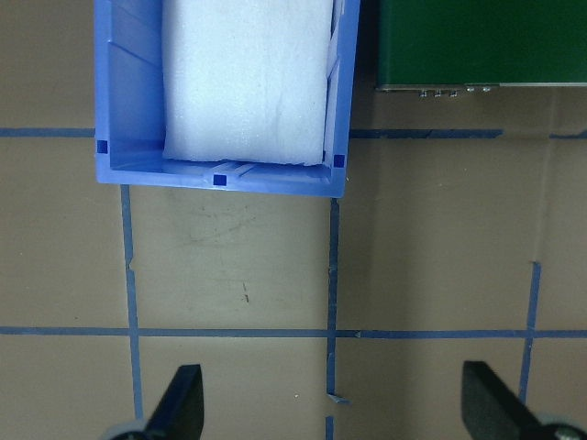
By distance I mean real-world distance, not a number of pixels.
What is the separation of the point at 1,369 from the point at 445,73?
61.2 centimetres

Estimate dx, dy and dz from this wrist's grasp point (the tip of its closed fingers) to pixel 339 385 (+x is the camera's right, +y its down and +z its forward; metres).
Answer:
(0.042, 0.146, 0.368)

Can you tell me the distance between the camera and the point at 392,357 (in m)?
0.521

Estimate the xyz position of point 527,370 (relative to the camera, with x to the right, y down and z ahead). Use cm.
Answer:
(28.7, 18.5, 52.5)

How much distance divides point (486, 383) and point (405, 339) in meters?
0.408

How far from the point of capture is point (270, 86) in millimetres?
430

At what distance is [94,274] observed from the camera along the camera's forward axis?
0.503m

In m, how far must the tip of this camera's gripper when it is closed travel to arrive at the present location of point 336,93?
0.246

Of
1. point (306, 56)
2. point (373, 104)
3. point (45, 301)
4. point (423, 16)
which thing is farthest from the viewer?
point (45, 301)

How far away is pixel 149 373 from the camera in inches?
20.71

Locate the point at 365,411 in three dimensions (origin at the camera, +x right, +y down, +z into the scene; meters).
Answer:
(0.087, 0.238, 0.535)

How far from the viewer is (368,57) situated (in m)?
0.456

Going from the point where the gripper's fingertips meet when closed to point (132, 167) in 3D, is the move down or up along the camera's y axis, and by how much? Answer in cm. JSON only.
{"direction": "up", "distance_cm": 10.4}

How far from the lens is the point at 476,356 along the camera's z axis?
52.1cm

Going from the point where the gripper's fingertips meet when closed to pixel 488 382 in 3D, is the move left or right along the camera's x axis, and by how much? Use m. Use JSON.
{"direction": "right", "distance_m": 0.046}

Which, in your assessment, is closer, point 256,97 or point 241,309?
point 256,97

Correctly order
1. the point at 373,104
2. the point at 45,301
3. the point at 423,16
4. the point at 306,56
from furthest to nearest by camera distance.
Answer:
the point at 45,301 → the point at 373,104 → the point at 306,56 → the point at 423,16

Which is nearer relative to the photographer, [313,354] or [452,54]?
[452,54]

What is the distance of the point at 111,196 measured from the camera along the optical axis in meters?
0.486

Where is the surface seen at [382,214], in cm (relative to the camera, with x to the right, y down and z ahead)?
(9.9, -0.8, 48.9)

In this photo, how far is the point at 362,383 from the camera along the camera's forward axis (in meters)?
0.528

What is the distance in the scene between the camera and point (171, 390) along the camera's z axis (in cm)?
12.6

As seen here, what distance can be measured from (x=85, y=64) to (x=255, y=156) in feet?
0.694

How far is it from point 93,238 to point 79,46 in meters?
0.212

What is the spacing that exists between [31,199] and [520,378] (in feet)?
2.044

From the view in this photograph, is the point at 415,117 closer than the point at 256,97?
No

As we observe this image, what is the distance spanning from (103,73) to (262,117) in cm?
15.7
